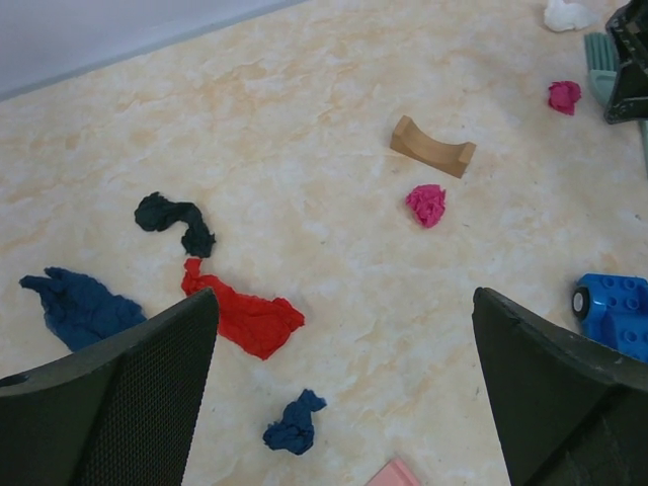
Operator: Would pushing the small wrinkly paper scraps at pixel (247, 318) toward the gripper mean moving it leftward in the camera's view?
Options: yes | no
Robot: no
Operator: Switching this landscape shot to portrait by rotating it 90 degrees to the left, is the small wrinkly paper scraps at pixel (247, 318) above or below the blocky toy at pixel (622, 317)?
Options: below | above
Robot: below
